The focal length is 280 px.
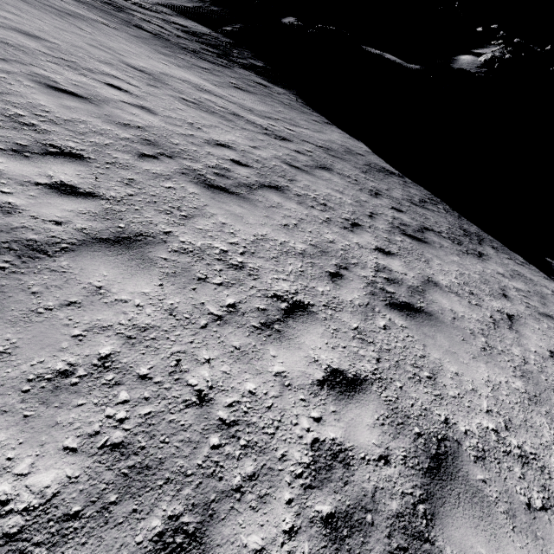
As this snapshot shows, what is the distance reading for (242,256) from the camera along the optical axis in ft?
13.2

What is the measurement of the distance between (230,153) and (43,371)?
6552mm

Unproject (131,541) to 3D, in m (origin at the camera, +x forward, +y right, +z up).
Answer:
(1.53, -0.81, -1.46)

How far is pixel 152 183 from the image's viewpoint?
4.55 meters

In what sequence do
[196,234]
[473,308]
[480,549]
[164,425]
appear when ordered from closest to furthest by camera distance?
[164,425]
[480,549]
[196,234]
[473,308]

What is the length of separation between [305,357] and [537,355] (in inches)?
214

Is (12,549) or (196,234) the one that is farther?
(196,234)

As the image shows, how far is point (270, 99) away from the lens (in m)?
14.7

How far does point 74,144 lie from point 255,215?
3.11 meters

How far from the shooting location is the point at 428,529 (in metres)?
2.21

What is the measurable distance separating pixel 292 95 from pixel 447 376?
59.9 ft

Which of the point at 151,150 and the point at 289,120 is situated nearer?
the point at 151,150

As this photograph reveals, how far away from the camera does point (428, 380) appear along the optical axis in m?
3.59

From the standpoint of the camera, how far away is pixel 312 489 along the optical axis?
6.86 feet

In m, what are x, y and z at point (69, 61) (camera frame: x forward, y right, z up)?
(7.50, -5.62, 5.85)

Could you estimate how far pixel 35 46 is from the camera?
7258mm

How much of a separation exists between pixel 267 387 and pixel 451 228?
10993 millimetres

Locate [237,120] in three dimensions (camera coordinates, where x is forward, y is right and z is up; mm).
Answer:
(10180, -1447, 5742)

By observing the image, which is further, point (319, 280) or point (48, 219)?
point (319, 280)

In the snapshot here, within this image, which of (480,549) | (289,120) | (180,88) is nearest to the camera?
(480,549)

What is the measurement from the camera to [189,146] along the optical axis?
641 cm

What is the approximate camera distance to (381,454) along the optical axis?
2535 mm

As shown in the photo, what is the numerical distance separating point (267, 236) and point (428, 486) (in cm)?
375
